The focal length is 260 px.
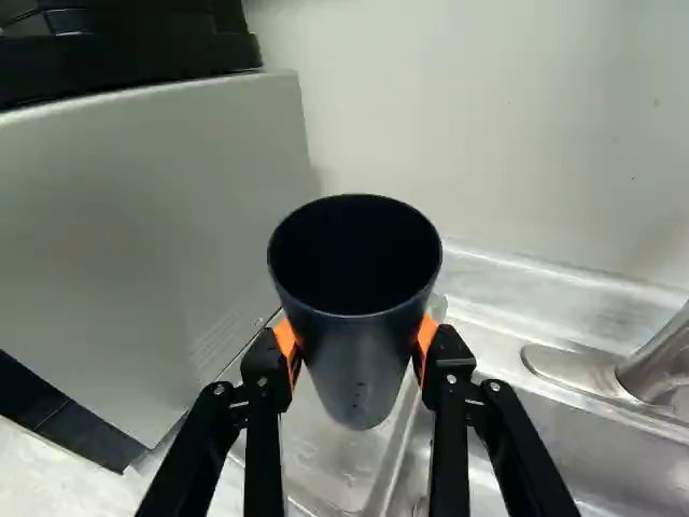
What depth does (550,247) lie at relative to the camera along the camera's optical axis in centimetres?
36.5

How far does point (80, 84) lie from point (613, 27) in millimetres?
445

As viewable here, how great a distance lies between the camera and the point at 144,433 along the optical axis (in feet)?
0.80

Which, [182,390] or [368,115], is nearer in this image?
[182,390]

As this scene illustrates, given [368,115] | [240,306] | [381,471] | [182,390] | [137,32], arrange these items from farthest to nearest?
[368,115]
[240,306]
[182,390]
[381,471]
[137,32]

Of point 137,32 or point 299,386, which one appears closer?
point 137,32

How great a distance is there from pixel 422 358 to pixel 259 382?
0.08 m

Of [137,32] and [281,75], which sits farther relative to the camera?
[281,75]

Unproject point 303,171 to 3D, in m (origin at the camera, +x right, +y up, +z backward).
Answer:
(-0.072, 0.136, -0.363)

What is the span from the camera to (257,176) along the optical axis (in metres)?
0.29

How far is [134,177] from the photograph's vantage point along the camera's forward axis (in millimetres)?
188

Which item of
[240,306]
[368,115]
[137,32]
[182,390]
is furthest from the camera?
[368,115]

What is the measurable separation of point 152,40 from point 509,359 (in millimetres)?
516

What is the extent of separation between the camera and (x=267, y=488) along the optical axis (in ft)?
0.27

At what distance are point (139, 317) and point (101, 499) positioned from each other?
20.8 centimetres

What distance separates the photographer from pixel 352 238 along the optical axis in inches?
6.24

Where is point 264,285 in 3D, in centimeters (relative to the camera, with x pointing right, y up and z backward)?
(-12.4, -2.5, -35.7)

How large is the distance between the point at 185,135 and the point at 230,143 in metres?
0.05

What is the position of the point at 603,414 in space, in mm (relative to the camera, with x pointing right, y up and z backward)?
(301, -176, -300)

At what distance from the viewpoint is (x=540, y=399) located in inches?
12.85

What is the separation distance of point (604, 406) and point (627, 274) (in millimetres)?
178

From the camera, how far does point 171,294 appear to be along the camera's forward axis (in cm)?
23.8

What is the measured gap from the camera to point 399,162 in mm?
386
